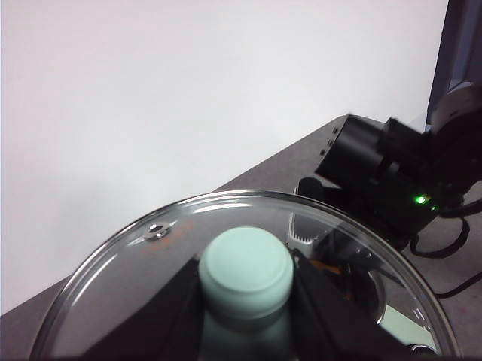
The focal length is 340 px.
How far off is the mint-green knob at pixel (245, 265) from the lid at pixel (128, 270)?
7cm
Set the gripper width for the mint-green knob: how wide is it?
3cm
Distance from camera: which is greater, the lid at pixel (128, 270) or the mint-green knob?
The lid
